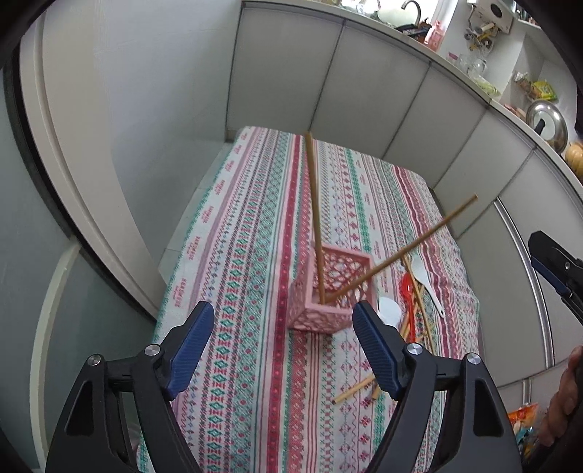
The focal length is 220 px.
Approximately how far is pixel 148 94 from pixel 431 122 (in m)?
1.14

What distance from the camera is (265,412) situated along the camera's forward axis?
0.701 feet

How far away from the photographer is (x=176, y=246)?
0.69 metres

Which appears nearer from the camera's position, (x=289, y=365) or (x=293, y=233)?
(x=289, y=365)

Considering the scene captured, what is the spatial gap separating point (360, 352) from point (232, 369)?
17.6 centimetres

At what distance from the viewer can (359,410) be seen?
23.2cm

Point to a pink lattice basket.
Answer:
(328, 291)

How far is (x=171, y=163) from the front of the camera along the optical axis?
557mm

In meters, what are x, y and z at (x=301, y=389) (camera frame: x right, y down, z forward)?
(0.021, 0.180, 0.239)

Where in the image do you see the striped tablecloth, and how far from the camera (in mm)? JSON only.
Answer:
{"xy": [254, 254], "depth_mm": 333}

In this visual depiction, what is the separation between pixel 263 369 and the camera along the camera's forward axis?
0.807ft

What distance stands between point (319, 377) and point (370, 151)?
1.07 meters

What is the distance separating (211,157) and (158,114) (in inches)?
20.28

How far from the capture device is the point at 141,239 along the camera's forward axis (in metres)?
0.28

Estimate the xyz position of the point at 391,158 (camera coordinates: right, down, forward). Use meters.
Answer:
(0.562, -0.462, 1.015)

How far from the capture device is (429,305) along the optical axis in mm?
349

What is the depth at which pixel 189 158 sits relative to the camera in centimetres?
67.9

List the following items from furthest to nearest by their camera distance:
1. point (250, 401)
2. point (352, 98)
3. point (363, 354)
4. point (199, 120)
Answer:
point (352, 98)
point (199, 120)
point (363, 354)
point (250, 401)

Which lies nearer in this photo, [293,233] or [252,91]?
[293,233]
